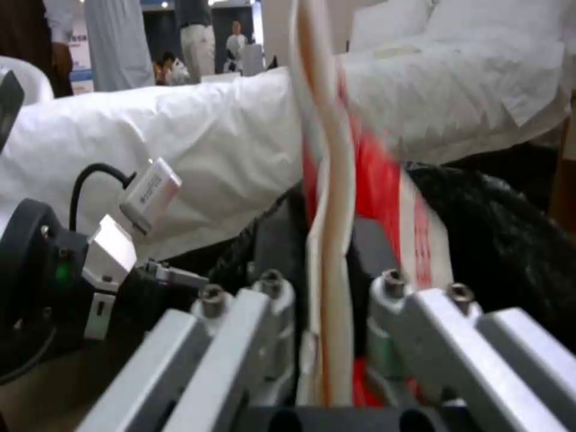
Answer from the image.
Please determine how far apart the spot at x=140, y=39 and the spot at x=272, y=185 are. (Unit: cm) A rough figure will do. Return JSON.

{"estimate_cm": 173}

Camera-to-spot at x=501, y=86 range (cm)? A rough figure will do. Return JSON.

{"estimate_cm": 82}

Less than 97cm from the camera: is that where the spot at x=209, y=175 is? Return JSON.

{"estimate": true}

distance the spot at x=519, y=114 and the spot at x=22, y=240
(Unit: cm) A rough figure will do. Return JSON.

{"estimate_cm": 104}

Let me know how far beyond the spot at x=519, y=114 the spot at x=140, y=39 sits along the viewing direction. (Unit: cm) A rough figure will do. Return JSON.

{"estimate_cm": 105}

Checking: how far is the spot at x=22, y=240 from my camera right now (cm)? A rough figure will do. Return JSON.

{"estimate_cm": 17}

